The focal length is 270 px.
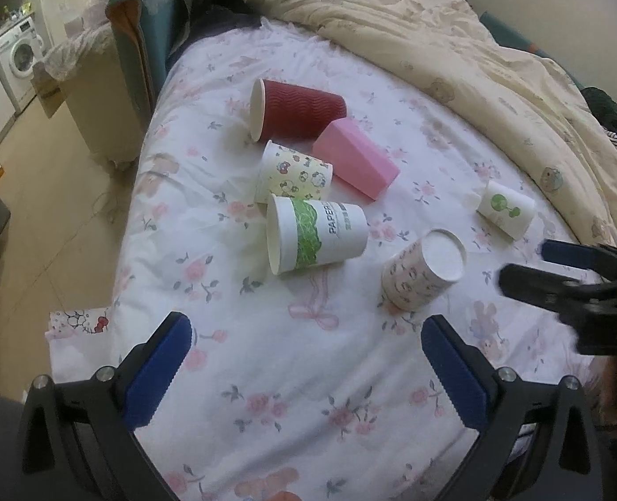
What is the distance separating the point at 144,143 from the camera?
1.054ft

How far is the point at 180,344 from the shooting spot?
100 millimetres

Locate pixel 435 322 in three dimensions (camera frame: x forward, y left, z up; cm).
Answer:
(10.1, -5.2, -3.0)

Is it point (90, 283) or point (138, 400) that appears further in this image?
point (90, 283)

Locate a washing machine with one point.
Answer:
(19, 54)

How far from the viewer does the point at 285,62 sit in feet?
1.457

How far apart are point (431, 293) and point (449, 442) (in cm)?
15.1

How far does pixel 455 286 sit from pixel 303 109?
10.85 inches

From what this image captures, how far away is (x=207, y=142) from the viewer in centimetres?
31.4

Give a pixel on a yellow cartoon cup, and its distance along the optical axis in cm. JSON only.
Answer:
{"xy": [293, 173], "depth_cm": 25.0}

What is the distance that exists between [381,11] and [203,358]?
0.944 m

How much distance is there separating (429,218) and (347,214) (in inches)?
5.82

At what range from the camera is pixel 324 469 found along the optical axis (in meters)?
0.168

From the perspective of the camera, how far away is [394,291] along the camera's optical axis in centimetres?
25.8

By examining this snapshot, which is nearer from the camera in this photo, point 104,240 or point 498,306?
point 498,306

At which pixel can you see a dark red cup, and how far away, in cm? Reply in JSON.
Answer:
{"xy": [295, 109], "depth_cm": 29.4}

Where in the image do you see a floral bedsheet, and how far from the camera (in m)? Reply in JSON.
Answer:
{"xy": [286, 379], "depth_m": 0.207}

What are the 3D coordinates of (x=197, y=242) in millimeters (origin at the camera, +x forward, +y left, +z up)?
(252, 109, 7)

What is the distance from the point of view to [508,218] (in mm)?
298

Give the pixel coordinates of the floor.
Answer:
[39,229]

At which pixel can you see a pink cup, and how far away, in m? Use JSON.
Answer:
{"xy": [355, 158], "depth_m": 0.288}

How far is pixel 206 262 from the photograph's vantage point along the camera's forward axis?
24.6 cm

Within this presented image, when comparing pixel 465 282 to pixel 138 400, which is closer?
pixel 138 400
